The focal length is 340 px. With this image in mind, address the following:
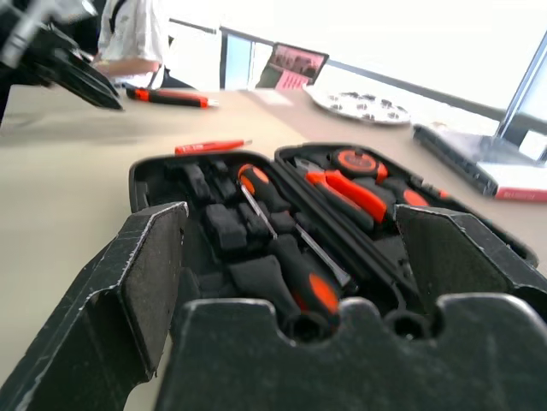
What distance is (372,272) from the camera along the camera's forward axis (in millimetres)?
229

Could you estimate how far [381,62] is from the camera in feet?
3.08

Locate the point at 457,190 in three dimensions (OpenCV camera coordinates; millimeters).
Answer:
(246, -17, 437)

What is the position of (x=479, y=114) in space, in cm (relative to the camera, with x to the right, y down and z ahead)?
(48.6, -20.5, 76.9)

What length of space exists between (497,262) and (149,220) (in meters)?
0.07

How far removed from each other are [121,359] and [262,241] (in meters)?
0.20

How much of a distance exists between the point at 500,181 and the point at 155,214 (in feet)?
1.52

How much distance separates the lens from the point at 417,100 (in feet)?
2.88

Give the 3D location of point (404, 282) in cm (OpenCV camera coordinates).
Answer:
(8.8, 5.2, 21.9)

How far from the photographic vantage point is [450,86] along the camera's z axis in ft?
2.67

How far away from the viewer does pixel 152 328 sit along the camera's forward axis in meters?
0.07

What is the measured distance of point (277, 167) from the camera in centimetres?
34.0

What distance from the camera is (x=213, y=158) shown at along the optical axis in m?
0.35

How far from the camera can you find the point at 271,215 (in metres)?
0.27

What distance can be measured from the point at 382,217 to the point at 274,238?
10.3 cm

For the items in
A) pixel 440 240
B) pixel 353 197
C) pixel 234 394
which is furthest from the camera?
pixel 353 197

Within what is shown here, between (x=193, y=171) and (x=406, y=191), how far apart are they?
0.21 m

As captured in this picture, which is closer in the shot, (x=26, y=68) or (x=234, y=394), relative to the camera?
(x=234, y=394)

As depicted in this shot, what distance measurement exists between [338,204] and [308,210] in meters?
0.03

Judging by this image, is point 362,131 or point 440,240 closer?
point 440,240

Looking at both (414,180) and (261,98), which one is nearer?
(414,180)

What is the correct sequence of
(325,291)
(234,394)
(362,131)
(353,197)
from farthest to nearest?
(362,131)
(353,197)
(325,291)
(234,394)

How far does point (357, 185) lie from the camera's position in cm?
34.2
